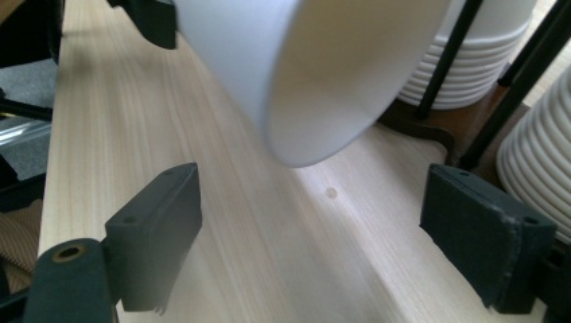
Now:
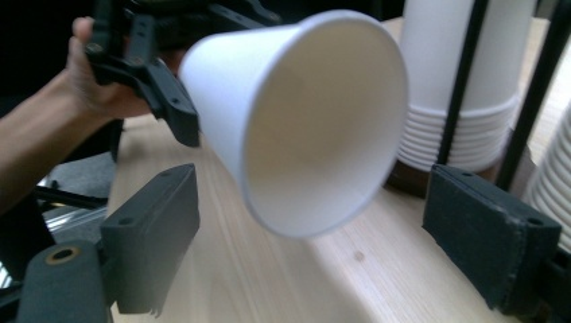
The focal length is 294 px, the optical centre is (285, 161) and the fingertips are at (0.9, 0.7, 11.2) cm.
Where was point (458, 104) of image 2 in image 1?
[464, 30]
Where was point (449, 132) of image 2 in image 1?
[445, 64]
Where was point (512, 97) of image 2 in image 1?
[523, 25]
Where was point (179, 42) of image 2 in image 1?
out of view
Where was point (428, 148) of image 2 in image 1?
[422, 81]
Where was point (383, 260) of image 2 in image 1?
[355, 196]
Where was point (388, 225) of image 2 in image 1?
[364, 160]
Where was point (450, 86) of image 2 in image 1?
[459, 9]
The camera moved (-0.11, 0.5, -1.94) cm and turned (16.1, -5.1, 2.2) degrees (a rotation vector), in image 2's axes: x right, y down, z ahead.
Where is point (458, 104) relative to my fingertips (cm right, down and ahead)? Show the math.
In image 1: (464, 30)
Lens distortion: small
With the camera's turn undone = (464, 30) rotated by (-16.1, 5.1, -2.2) degrees = (481, 109)
Parallax in x = 481 - 458 = 23 px
Pixels from centre = 481 - 285 = 196 px
Depth = (focal length * move right - pixels from centre * move ahead) / parallax = (294 * (-0.11) - 196 * (-1.94)) / 23 = (-32.34 - (-380.24)) / 23 = 347.9 / 23 = 15.1 cm
Right of the camera = (x - centre x) * depth / focal length = (458 - 285) * 15.1 / 294 = 8.9 cm
Down from the camera = (y - centre y) * depth / focal length = (104 - 161) * 15.1 / 294 = -2.9 cm
Offset = (right, down, depth) - fingertips = (8.9, -2.9, 15.1) - (0.9, 0.7, 11.2) = (8.0, -3.6, 3.9) cm
Would closing now pinch that exact spot? no
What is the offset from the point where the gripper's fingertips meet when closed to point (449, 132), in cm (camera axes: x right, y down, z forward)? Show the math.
In image 1: (445, 64)
Lens distortion: small
With the camera's turn undone = (445, 64) rotated by (-16.1, 5.1, -2.2) degrees = (468, 141)
Parallax in x = 468 - 449 = 19 px
Pixels from centre = 468 - 285 = 183 px
Depth = (focal length * move right - pixels from centre * move ahead) / parallax = (294 * (-0.11) - 183 * (-1.94)) / 19 = (-32.34 - (-355.02)) / 19 = 322.68 / 19 = 17.0 cm
Right of the camera = (x - centre x) * depth / focal length = (449 - 285) * 17.0 / 294 = 9.5 cm
Down from the camera = (y - centre y) * depth / focal length = (132 - 161) * 17.0 / 294 = -1.7 cm
Offset = (right, down, depth) - fingertips = (9.5, -1.7, 17.0) - (0.9, 0.7, 11.2) = (8.6, -2.4, 5.8) cm
Would closing now pinch that exact spot? no
